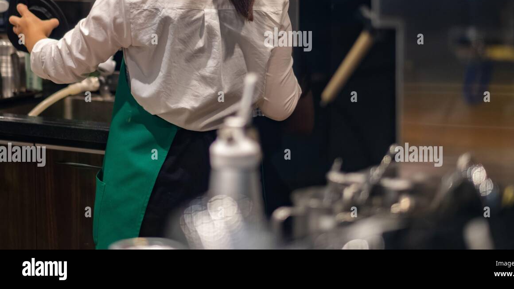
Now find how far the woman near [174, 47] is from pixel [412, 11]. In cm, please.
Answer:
about 60 centimetres
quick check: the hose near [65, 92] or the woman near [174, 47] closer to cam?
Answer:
the woman
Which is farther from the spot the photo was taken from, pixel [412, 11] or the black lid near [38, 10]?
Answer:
the black lid near [38, 10]
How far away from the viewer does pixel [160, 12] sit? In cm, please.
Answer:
about 225 centimetres
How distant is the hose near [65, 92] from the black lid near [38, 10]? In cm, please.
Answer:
about 36 centimetres
